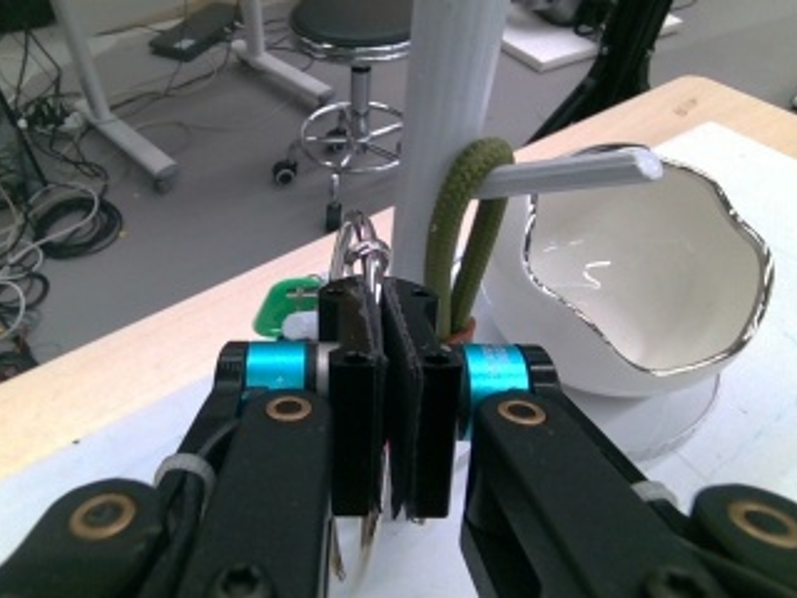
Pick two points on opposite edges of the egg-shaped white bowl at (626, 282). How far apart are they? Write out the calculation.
Actual size ~ 13.7 cm
Opposite edges: (493, 319), (768, 250)
Size in pixels = sqrt((768 - 493)**2 + (319 - 250)**2) = 284 px
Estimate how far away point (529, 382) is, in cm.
8.4
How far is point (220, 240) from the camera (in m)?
1.371
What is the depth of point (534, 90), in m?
1.853
